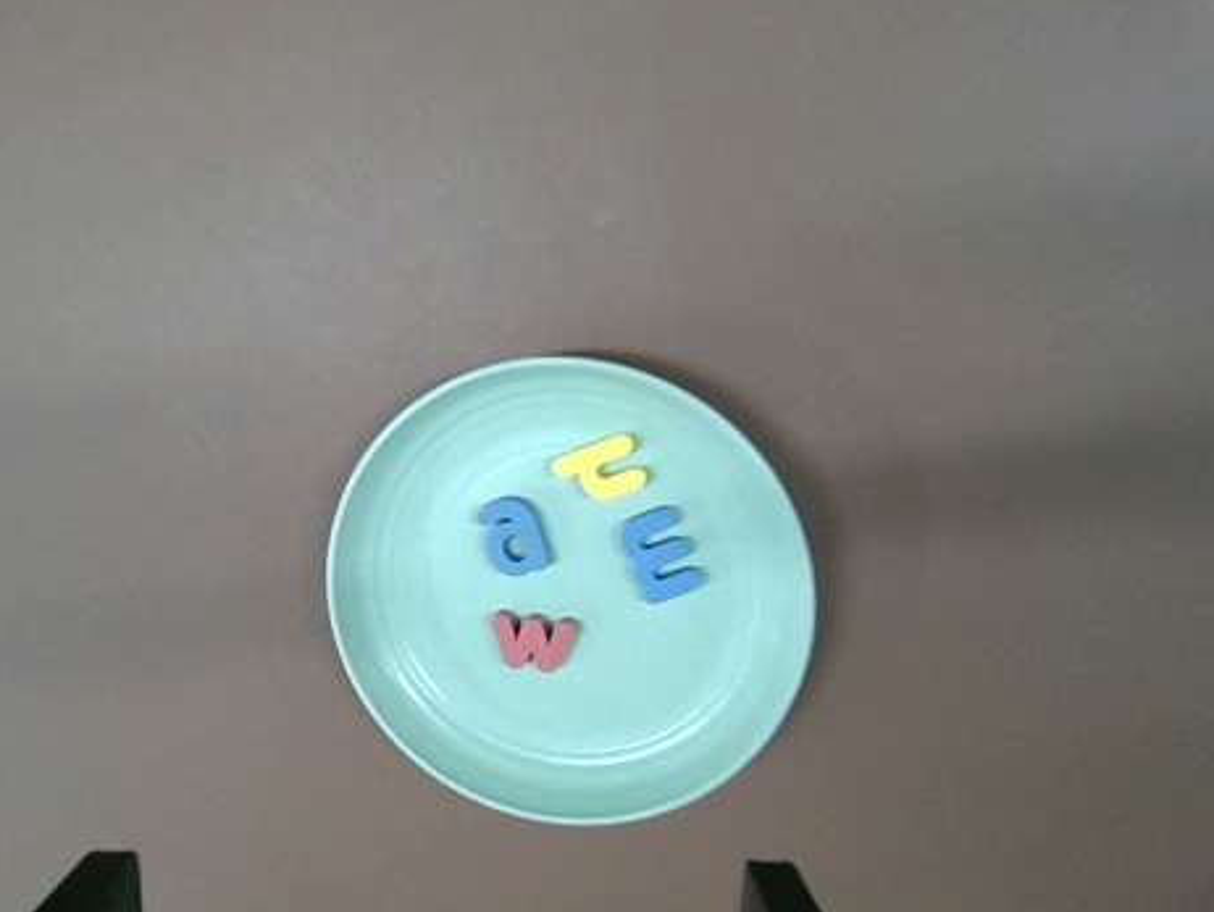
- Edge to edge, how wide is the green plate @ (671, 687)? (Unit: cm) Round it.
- About 20 cm.
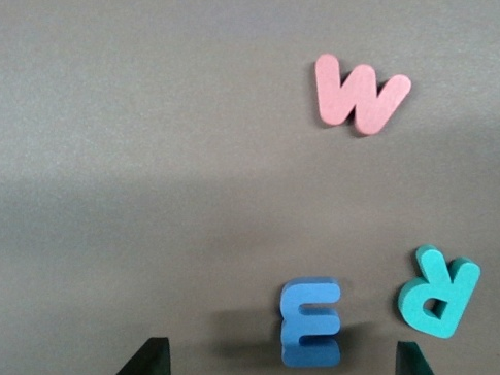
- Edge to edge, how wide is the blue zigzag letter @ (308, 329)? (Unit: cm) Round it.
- About 2 cm.
